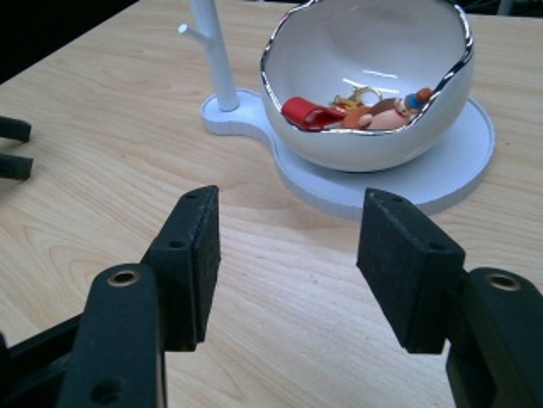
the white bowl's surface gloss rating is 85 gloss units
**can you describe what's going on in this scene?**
a white bowl with a shiny silver rim sits on a pale stand with an upright post, on a light wood-look table. there are some small colorful trinkets inside the bowl. two dark gripper fingers are open in the foreground with nothing between them.

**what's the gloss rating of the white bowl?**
85 gloss units

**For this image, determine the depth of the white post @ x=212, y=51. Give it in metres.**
0.312 meters

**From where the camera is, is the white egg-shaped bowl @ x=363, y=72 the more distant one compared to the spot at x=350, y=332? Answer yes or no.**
yes

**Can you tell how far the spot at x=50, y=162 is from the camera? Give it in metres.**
0.375 meters

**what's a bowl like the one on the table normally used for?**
it's normally used for holding food or small items.

